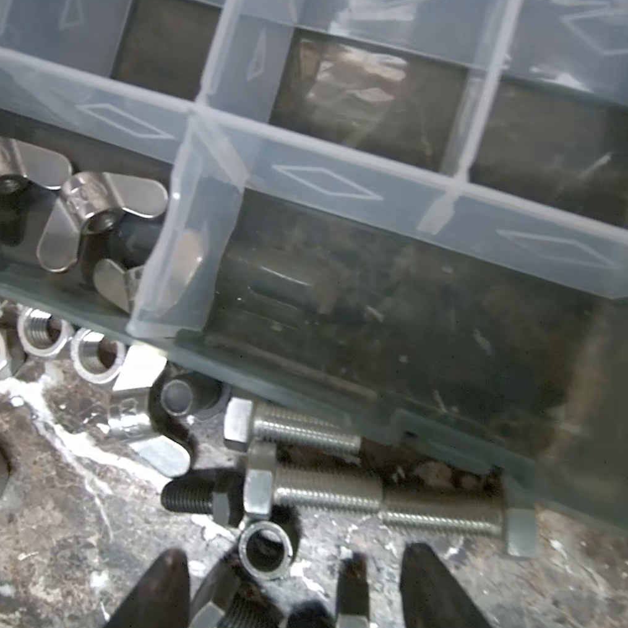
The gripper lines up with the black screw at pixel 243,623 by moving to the left.
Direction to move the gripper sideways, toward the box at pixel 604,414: right.
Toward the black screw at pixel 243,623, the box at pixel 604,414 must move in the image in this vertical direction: down.
